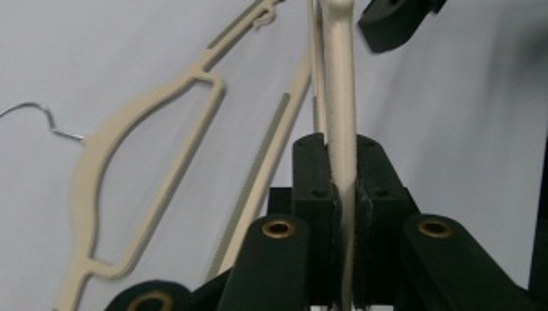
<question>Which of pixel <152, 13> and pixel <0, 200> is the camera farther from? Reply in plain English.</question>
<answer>Pixel <152, 13> is deeper.</answer>
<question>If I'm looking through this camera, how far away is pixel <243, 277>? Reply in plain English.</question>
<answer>Close to 6.2 cm.</answer>
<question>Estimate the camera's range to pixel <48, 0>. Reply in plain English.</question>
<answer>Roughly 36.4 cm.</answer>
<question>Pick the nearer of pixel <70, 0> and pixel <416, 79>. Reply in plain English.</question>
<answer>Pixel <416, 79> is in front.</answer>
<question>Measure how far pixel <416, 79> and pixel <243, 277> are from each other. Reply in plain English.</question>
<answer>Just about 26.2 cm.</answer>
